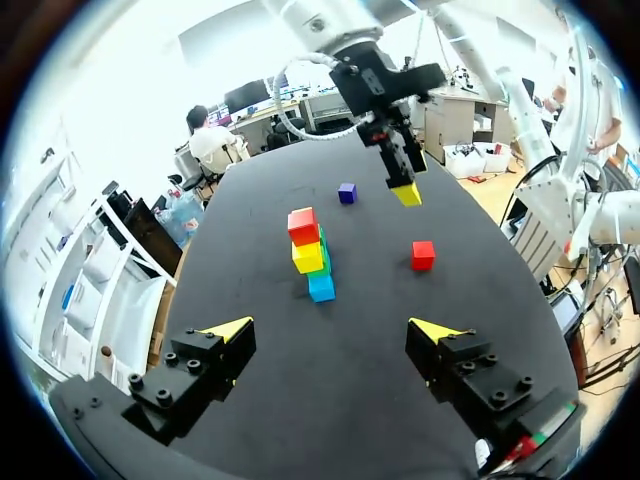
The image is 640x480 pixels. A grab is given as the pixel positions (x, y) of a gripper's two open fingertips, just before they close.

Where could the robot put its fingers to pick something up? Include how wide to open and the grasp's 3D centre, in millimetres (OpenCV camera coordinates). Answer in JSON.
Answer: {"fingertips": [[285, 246], [329, 237]], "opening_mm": 56, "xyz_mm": [-28, -3, 258]}

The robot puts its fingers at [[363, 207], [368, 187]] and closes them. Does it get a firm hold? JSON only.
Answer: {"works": false, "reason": "misses"}

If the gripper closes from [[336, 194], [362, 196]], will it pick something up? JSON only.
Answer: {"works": true}

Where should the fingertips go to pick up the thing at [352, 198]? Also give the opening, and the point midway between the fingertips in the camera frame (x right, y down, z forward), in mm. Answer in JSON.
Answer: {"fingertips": [[336, 196], [360, 197]], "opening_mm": 53, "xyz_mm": [40, -101, 440]}

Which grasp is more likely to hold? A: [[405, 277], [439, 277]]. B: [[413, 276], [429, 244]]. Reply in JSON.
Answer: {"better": "B", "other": "misses"}

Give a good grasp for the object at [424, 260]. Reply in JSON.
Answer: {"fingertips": [[404, 260], [437, 258]]}

